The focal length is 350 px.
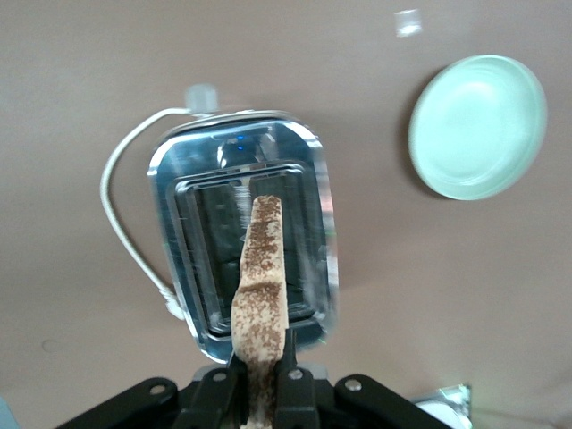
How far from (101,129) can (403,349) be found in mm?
590

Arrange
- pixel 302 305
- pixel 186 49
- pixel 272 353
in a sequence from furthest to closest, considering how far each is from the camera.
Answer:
1. pixel 186 49
2. pixel 302 305
3. pixel 272 353

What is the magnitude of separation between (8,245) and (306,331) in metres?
0.419

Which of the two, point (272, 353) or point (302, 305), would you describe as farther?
point (302, 305)

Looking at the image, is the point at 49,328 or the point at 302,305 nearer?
the point at 302,305

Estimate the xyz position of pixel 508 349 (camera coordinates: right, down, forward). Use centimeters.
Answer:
(41.7, 24.7, 64.9)

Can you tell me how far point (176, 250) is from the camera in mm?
306

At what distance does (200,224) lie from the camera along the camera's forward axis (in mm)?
306

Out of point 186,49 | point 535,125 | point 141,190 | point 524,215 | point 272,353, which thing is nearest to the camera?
point 272,353

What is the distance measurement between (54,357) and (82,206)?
0.819 feet

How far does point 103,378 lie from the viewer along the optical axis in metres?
0.547

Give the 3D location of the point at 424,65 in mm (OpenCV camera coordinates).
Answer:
(186, -209, 471)

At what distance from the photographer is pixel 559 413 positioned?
722 millimetres

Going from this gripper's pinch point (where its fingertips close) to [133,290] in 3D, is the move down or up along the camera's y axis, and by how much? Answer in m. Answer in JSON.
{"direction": "down", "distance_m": 0.044}

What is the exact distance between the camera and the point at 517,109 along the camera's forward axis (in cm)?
49.6

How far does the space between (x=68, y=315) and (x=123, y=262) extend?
0.398 ft

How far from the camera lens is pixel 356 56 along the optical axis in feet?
1.494

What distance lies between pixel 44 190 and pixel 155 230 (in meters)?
0.147

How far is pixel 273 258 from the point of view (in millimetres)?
159

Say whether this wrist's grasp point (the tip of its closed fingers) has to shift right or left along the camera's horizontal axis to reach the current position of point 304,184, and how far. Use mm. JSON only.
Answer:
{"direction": "right", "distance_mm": 24}

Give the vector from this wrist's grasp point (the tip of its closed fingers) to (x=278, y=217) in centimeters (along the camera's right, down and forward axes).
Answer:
(0.4, -6.3, 3.2)

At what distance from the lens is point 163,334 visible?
0.538 metres

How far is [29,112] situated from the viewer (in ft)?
1.381

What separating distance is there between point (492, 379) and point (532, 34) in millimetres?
602

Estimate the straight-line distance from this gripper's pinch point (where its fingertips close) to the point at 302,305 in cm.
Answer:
19.4

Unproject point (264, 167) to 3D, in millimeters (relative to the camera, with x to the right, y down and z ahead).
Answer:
(-21, -43, 297)
